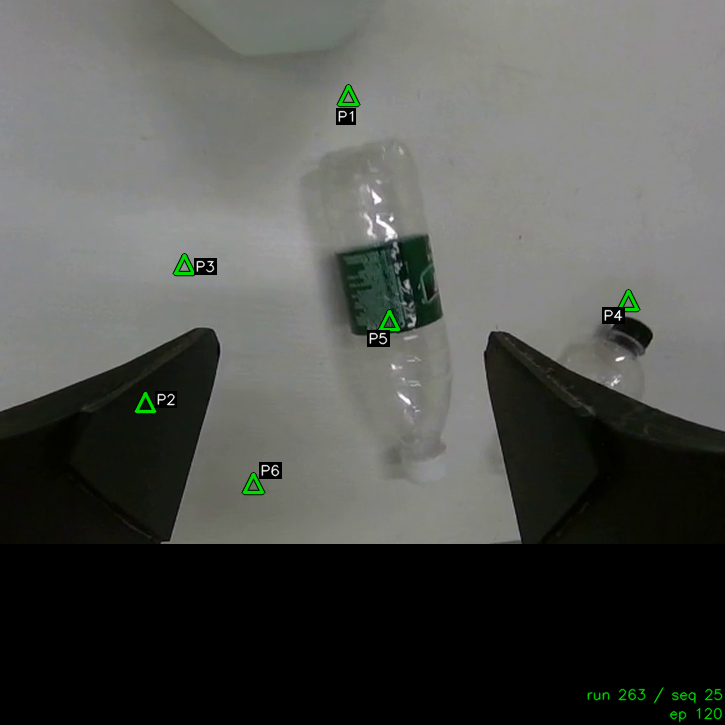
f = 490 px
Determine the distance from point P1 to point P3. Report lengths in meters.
0.16 m
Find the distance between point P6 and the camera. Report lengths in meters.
0.34 m
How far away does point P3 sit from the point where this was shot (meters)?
0.32 m
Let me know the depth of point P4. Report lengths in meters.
0.42 m
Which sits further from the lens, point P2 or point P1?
point P1
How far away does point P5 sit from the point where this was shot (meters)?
0.29 m
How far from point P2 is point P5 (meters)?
0.20 m
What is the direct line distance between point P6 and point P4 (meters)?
0.34 m
